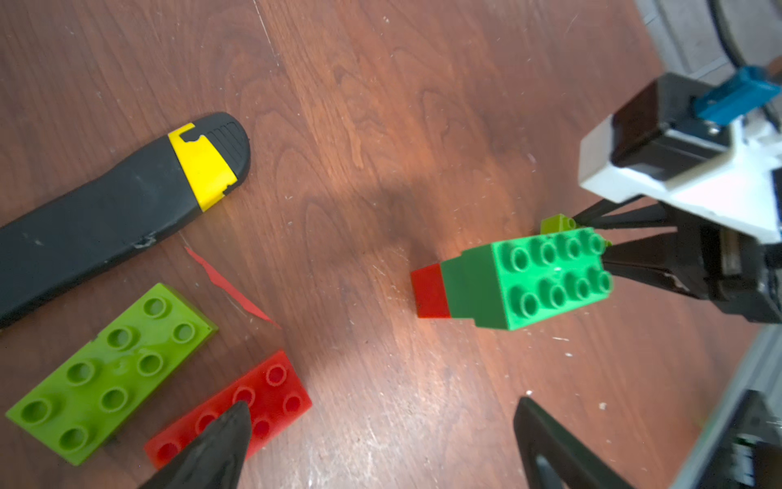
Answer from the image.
<question>Please find the distance between the black-and-yellow utility knife @ <106, 220> and the gripper's fingertips.</question>
<answer>approx. 14.7 cm</answer>
